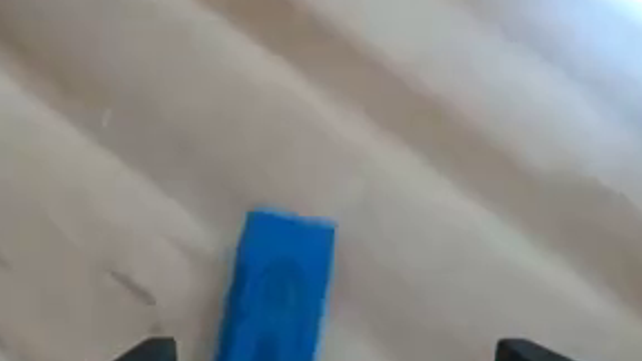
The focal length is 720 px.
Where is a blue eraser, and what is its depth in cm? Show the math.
Pixel: (268, 333)
Endpoints: (222, 328), (318, 347)
Size in pixels = sqrt((318 - 222)^2 + (347 - 328)^2) = 98 px
Physical size ≈ 2.0 cm
Depth = focal length * physical size / size in pixels = 720 * 2.0 / 98 = 14.7 cm
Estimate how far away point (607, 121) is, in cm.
18.2
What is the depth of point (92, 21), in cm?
16.8
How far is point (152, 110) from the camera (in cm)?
16.3
